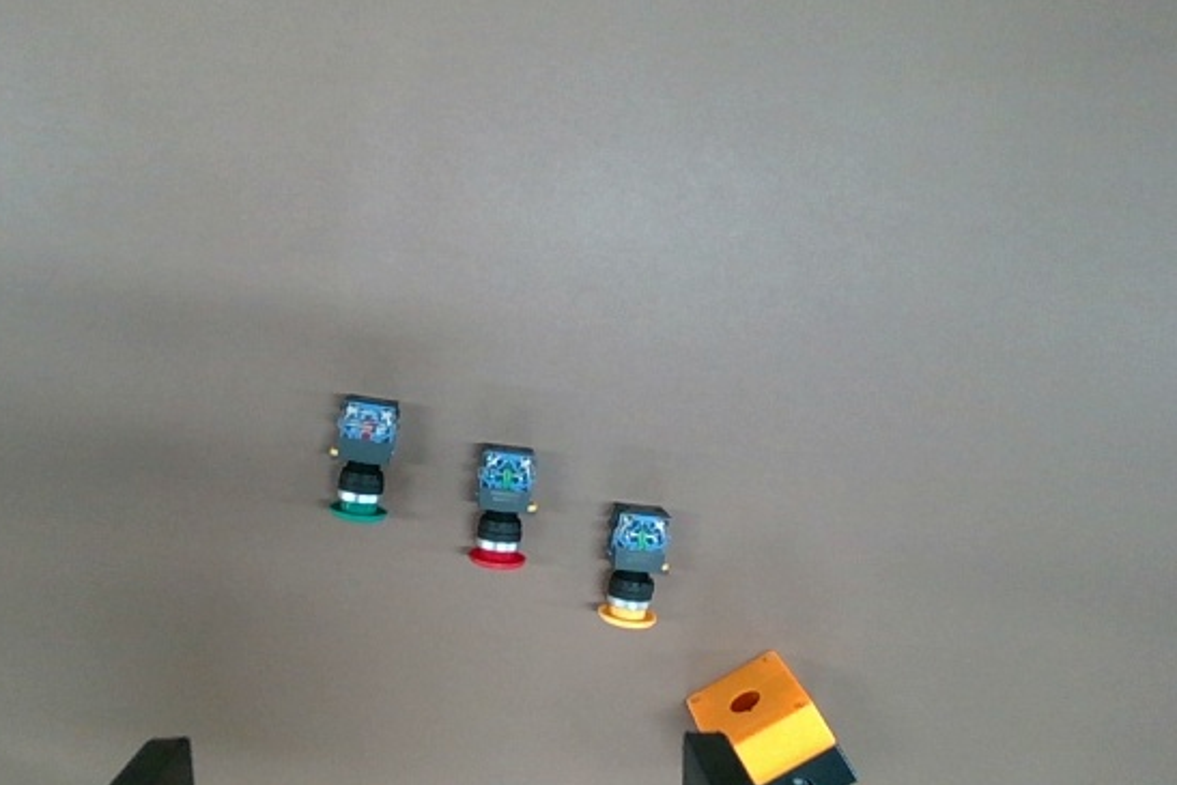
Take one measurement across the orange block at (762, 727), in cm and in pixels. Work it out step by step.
Actual size ≈ 7.6 cm
Opposite edges: (732, 674), (788, 771)
Size in the image = √((788 - 732)² + (771 - 674)²) = 112 px
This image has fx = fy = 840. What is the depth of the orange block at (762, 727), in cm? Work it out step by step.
Depth = focal length · actual size / size in the image = 840 · 7.6 / 112 = 57.0 cm
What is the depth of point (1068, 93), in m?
0.502
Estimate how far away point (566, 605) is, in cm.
57.3
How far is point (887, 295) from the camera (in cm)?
52.8
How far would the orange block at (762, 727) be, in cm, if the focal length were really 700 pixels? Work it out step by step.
Depth = focal length · actual size / size in the image = 700 · 7.6 / 112 = 47.5 cm
